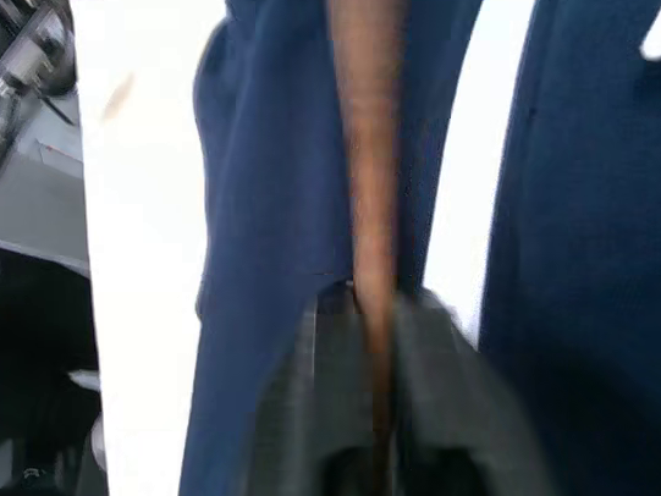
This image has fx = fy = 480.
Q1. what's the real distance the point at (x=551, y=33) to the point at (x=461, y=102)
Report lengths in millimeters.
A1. Somewhere around 23 mm.

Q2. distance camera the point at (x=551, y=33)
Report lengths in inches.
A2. Around 3.9 in.

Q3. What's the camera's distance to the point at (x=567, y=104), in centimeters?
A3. Roughly 9.4 cm from the viewpoint.

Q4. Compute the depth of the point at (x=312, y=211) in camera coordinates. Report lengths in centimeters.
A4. It's 10.8 cm away.

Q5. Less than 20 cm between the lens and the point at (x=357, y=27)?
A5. Yes.

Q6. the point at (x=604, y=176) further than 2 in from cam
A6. Yes.

